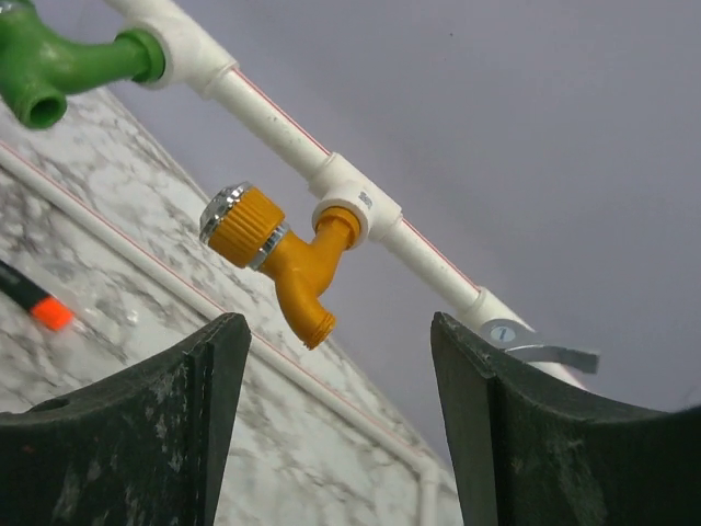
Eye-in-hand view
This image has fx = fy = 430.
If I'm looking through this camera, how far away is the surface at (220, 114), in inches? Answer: 29.8 inches
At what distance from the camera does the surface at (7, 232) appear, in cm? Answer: 51.7 centimeters
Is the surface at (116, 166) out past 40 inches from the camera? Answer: no
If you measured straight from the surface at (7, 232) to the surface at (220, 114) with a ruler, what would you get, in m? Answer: 0.381 meters
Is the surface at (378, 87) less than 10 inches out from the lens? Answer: no
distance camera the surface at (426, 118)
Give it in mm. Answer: 623 millimeters
